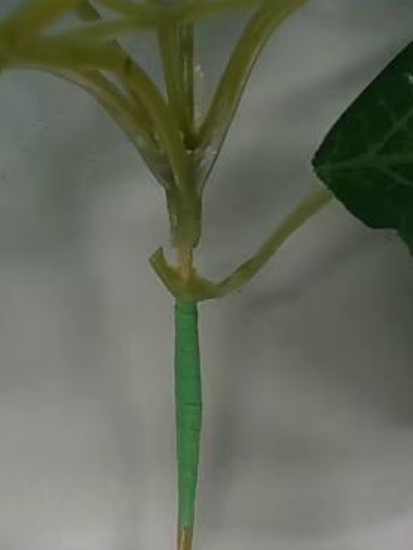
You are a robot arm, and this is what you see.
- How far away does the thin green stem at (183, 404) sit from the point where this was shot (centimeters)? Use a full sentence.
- In camera coordinates, the thin green stem at (183, 404) has a depth of 11.0 cm.
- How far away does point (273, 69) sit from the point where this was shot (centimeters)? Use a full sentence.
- In camera coordinates, point (273, 69) has a depth of 9.6 cm.
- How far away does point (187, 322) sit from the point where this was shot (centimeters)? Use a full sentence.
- In camera coordinates, point (187, 322) has a depth of 10.6 cm.
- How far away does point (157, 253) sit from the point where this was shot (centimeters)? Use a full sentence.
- In camera coordinates, point (157, 253) has a depth of 10.1 cm.
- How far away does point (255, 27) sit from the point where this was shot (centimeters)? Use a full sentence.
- In camera coordinates, point (255, 27) has a depth of 9.6 cm.
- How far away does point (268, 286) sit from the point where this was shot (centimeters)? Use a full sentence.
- In camera coordinates, point (268, 286) has a depth of 10.6 cm.
